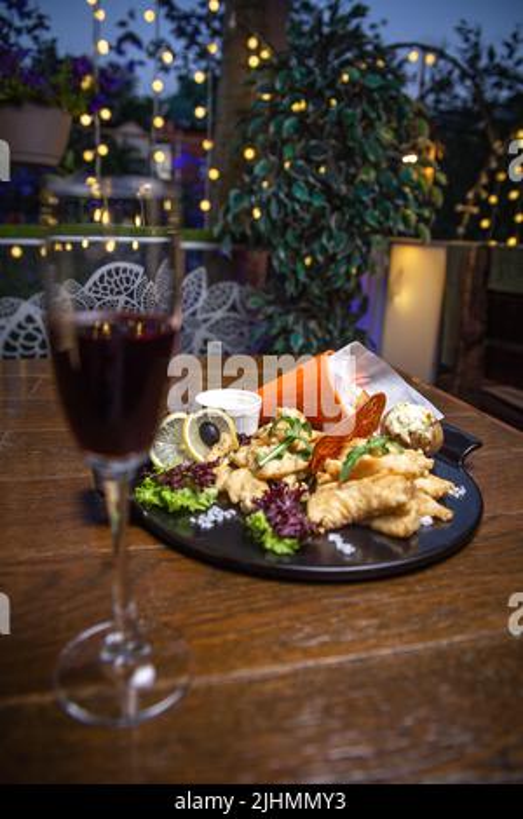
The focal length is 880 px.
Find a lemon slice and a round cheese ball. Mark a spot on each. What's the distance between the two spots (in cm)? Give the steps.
Lemon slice: pixel (169, 443), depth ≈ 70.3 cm
Round cheese ball: pixel (414, 427), depth ≈ 72.4 cm
Offset in the image plane ≈ 19.8 cm
Depth offset = 72.4 - 70.3 = 2.1 cm
Total distance = sqrt(offset in the image plane^2 + depth offset^2) = sqrt(19.8^2 + 2.1^2) = 19.9 cm
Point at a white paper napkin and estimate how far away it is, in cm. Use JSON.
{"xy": [370, 379], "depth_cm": 86.6}
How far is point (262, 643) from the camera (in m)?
0.507
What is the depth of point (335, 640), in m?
0.511
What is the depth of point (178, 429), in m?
0.707
